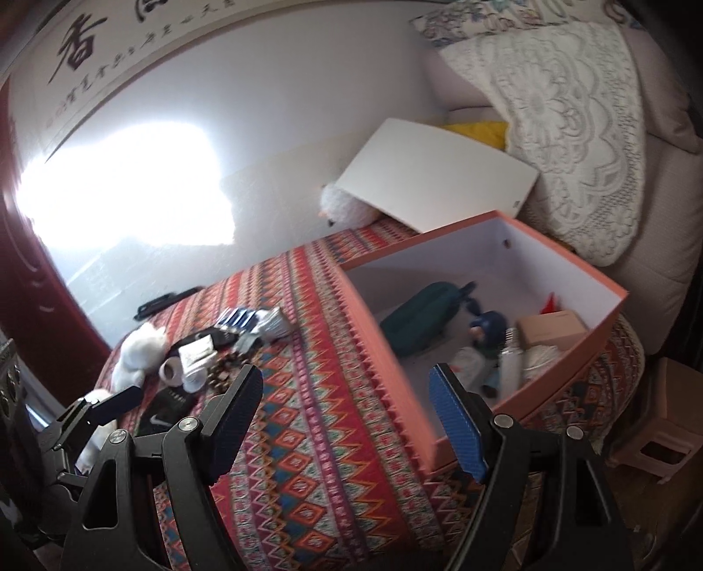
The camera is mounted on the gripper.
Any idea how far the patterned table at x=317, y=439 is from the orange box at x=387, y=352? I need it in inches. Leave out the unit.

6.9

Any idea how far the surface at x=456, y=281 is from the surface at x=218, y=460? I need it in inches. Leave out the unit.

20.4

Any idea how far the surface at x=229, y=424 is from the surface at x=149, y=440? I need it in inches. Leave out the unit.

1.2

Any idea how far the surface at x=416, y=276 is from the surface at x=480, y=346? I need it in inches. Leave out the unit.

7.2

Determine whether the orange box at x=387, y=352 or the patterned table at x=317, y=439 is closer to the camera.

orange box

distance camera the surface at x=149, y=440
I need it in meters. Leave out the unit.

0.062

